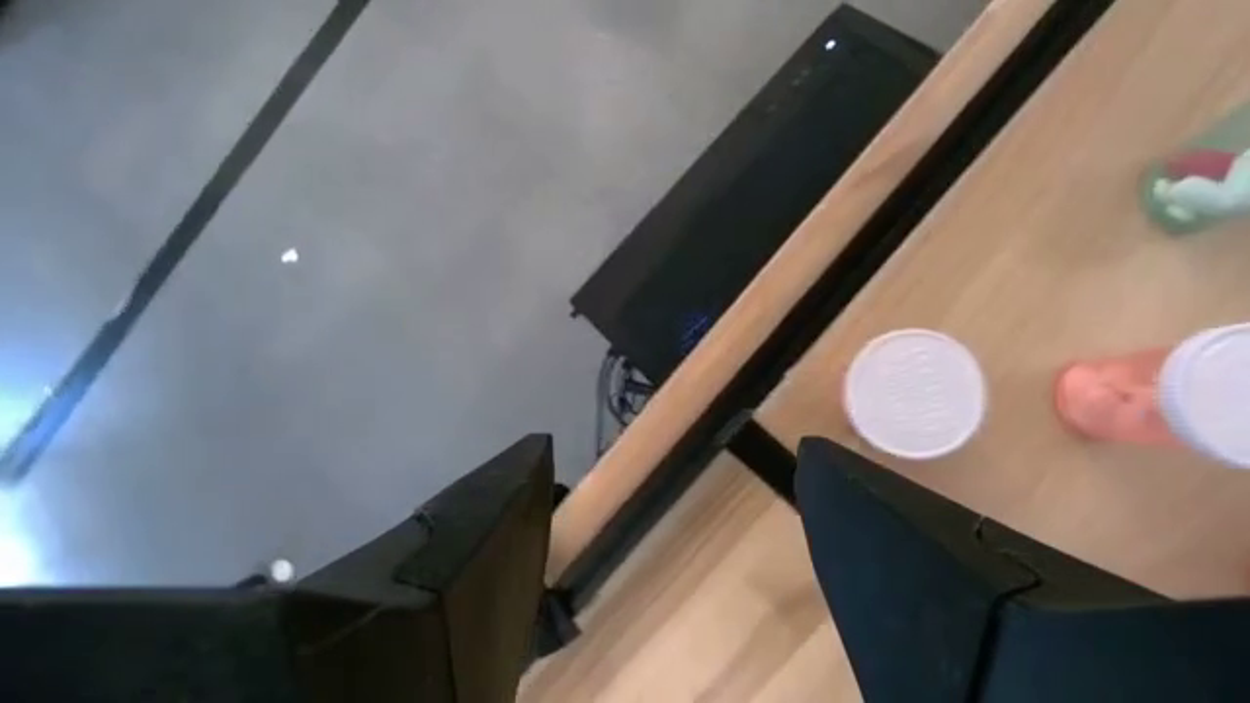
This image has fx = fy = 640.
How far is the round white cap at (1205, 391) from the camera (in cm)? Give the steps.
Physical size ≈ 2.1 cm
Edge pixels: (1205, 332), (1205, 452)
Size in the image = 452 - 332 = 120 px
Distance from the camera = focal length × physical size / size in the image = 640 × 2.1 / 120 = 11.2 cm
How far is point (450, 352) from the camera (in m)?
1.269
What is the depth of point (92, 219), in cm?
157.3
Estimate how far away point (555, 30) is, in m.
1.257
